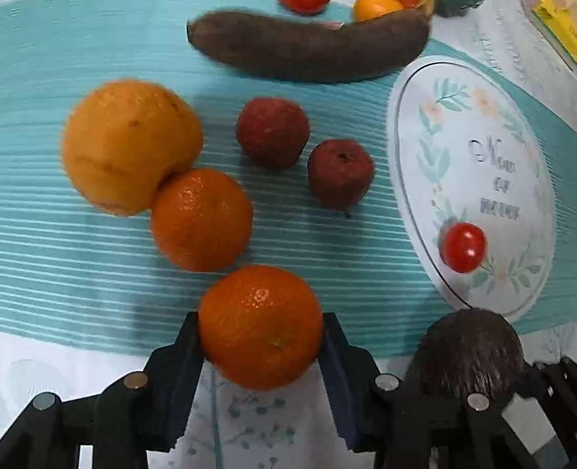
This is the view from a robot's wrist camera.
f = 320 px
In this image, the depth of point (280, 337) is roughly 9.6 cm.
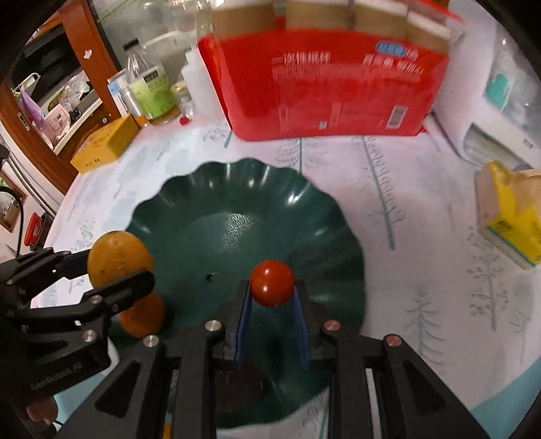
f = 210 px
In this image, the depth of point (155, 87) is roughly 25.1 cm.
